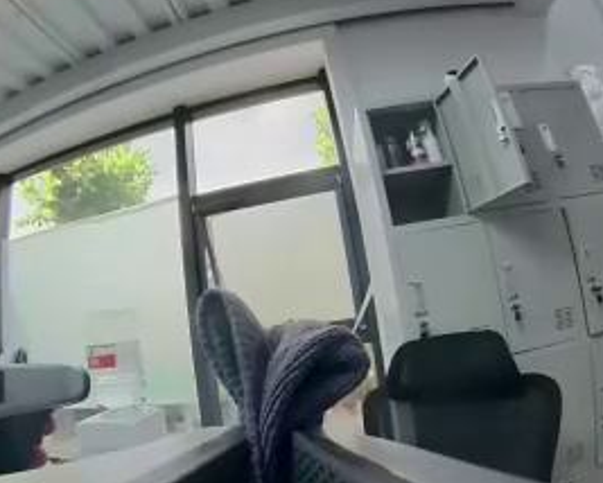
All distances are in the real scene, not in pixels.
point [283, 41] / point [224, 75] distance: 0.41 m.
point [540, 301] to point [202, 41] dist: 2.05 m.
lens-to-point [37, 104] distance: 1.85 m.
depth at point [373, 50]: 1.80 m.
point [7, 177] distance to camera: 2.27 m.
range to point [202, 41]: 1.78 m.
